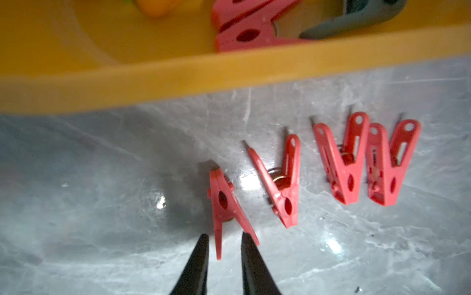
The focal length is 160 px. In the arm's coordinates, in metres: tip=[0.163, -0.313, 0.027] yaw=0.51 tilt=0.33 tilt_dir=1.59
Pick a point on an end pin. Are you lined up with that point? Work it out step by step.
End pin: at (222, 201)
Where the gripper would land: (224, 223)
Gap right in the picture ~ -0.003 m
Gap up in the picture ~ 0.019 m
Picture right, in the arm's axes = (cos(yaw), sin(yaw)) = (cos(0.51), sin(0.51)) = (0.873, 0.488)
Picture up, in the arm's axes = (-sin(yaw), cos(yaw)) = (-0.488, 0.873)
Move = gap right * picture right + gap up * picture up = -0.003 * (0.873, 0.488) + 0.019 * (-0.488, 0.873) = (-0.012, 0.015) m
Goal = tip + move = (0.163, -0.313) + (-0.012, 0.015) = (0.151, -0.298) m
Length of the move = sqrt((-0.012)**2 + 0.015**2) = 0.019 m
Lined up (within 0.02 m)? 0.019 < 0.02, so yes
